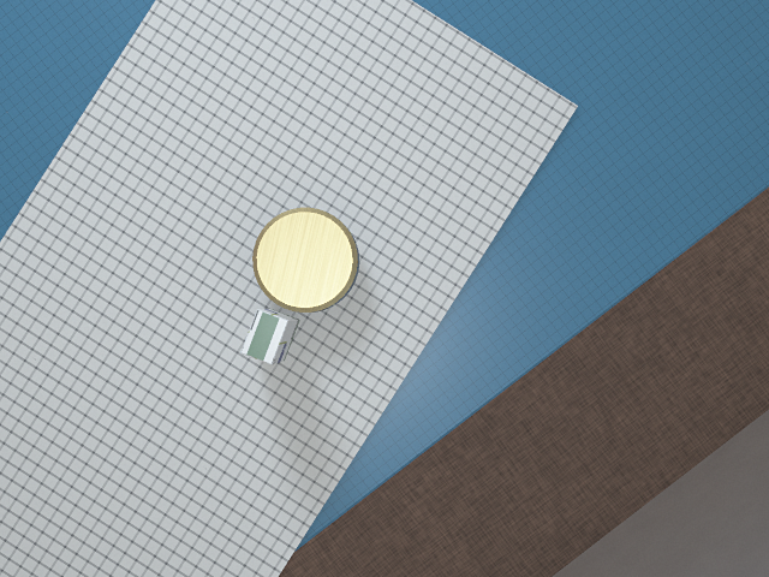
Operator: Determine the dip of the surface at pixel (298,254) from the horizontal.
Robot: 0 degrees.
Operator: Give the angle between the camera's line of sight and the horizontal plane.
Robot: 88 degrees.
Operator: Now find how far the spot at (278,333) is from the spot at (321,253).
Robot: 8.7 cm.
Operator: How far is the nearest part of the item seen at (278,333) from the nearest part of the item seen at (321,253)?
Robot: 0.5 cm.
